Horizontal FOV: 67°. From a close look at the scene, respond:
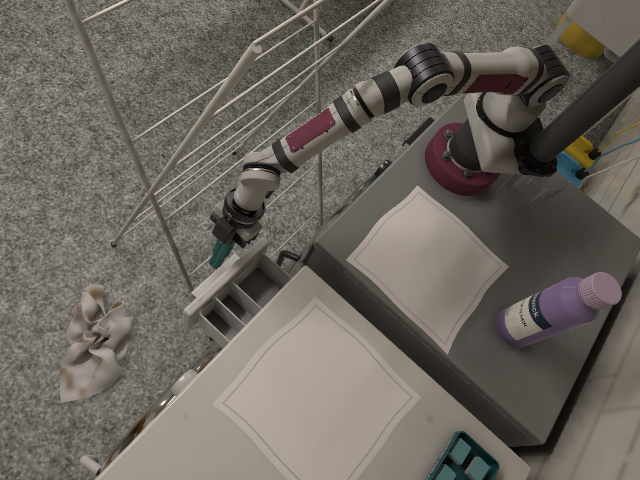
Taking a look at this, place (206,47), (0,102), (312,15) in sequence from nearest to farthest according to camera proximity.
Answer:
(0,102), (206,47), (312,15)

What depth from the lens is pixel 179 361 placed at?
5.270 feet

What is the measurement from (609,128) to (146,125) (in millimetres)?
2394

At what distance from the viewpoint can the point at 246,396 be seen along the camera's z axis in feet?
2.625

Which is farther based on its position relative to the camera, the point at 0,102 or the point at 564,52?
the point at 564,52

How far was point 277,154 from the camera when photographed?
730mm

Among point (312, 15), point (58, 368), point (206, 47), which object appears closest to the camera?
point (58, 368)

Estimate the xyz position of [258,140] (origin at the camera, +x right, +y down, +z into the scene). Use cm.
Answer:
(-26.0, -42.0, 205.2)

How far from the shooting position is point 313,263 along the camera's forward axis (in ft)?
3.357

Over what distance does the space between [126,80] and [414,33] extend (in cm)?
149.2

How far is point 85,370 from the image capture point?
59.90 inches

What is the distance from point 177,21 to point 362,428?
204.6 centimetres

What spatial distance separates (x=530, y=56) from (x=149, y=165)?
1.480 meters

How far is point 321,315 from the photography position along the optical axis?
891 mm

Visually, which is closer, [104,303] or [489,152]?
[489,152]

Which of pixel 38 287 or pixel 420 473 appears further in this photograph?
pixel 38 287

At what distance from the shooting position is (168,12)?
222.4 cm

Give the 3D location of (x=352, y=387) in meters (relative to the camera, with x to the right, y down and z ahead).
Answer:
(0.057, 0.258, 0.850)

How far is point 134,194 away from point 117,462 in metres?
1.266

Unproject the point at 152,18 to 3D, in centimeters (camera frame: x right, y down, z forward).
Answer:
(-75.4, -99.6, 218.6)

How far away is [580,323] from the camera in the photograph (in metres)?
0.802

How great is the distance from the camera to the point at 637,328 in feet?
3.282

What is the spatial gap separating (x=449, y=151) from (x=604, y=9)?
144.6cm
